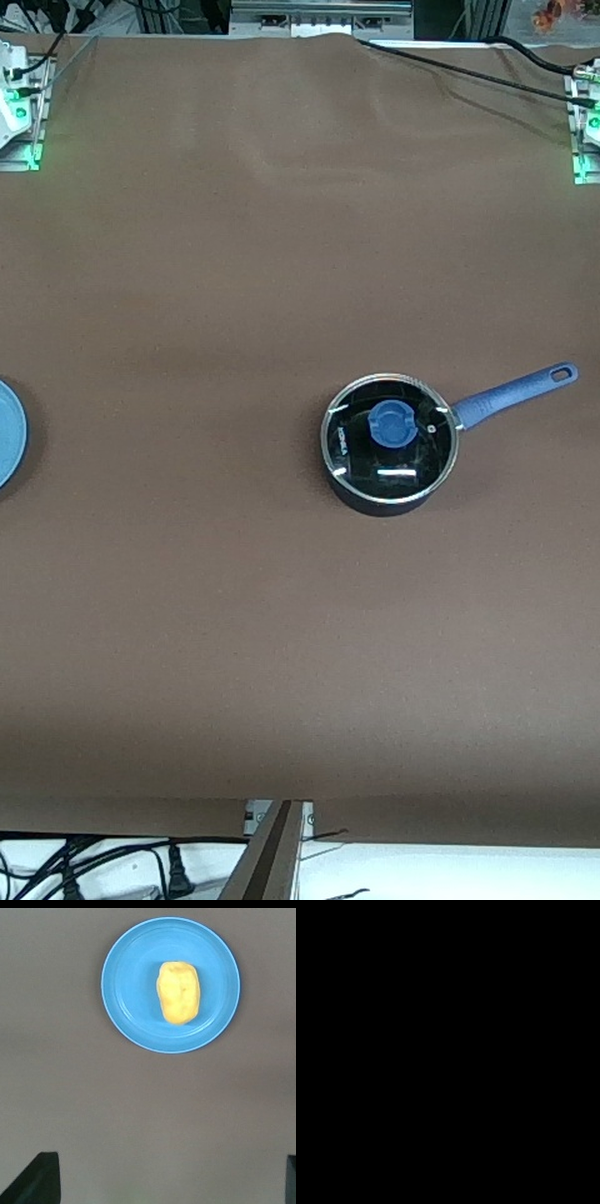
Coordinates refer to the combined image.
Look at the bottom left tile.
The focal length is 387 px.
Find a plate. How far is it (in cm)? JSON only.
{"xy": [125, 988], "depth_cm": 57.1}
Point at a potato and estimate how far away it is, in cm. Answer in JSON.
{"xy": [178, 992], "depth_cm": 53.3}
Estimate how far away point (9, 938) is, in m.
0.55
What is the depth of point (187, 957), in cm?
56.4
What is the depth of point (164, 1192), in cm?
67.7
